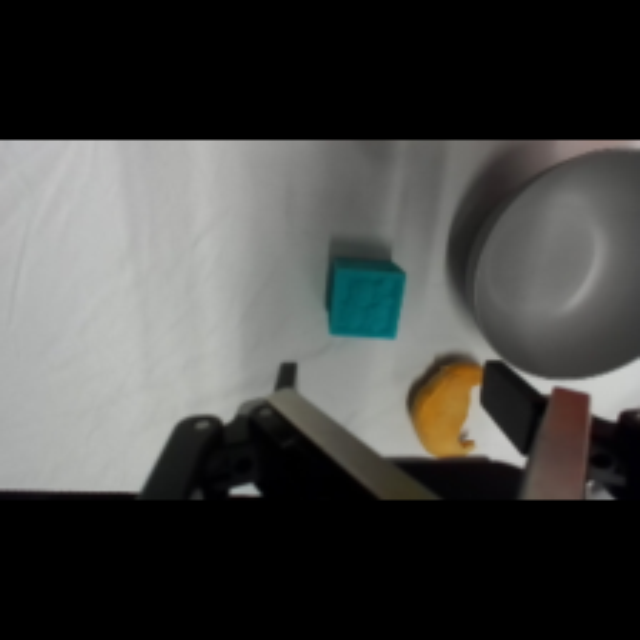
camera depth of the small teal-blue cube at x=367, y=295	0.275 m.
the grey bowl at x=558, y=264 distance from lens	0.320 m.
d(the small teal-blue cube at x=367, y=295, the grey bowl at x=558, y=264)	0.192 m.
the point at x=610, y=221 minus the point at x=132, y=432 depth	-0.073 m.
